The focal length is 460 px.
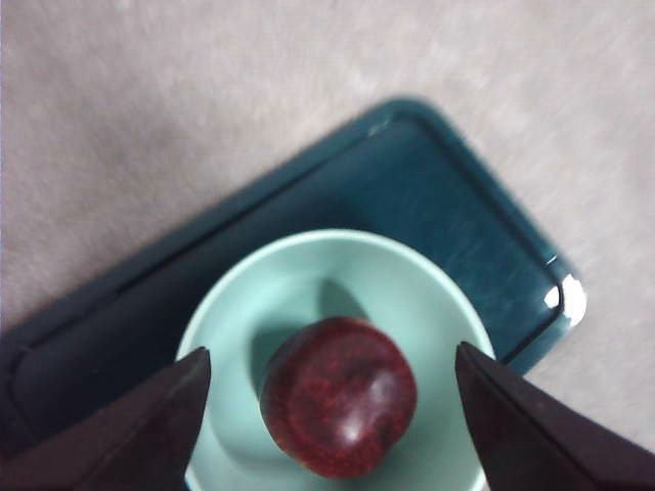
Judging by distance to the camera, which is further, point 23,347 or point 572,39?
point 572,39

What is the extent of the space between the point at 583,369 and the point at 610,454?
8.16 inches

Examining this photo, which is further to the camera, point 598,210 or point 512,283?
point 598,210

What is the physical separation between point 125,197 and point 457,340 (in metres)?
0.175

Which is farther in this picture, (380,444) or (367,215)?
(367,215)

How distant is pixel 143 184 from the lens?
0.788ft

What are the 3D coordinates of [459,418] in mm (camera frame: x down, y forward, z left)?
(70, 190, -50)

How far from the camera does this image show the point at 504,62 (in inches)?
12.05

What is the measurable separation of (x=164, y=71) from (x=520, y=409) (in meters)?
0.252

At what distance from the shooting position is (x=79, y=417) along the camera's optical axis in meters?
0.201

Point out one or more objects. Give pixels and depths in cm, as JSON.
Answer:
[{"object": "green bowl", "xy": [430, 308], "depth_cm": 20.1}]

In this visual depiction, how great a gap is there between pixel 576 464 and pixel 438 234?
19.3 cm

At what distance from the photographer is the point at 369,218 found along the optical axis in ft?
0.834

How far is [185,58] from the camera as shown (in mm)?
266

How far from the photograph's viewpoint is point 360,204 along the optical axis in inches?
10.06

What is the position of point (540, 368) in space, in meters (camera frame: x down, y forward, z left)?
(0.066, 0.250, -0.110)

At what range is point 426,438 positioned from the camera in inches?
7.79

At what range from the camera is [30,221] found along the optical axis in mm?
225
